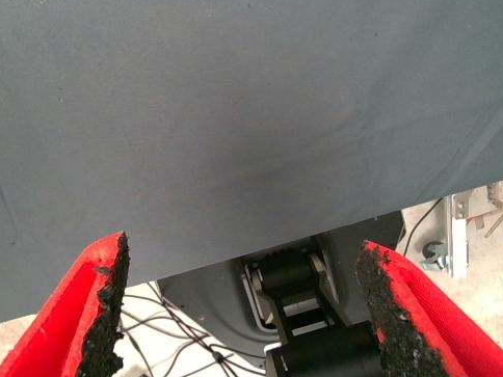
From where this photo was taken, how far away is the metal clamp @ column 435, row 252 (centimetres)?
Around 128.8 centimeters
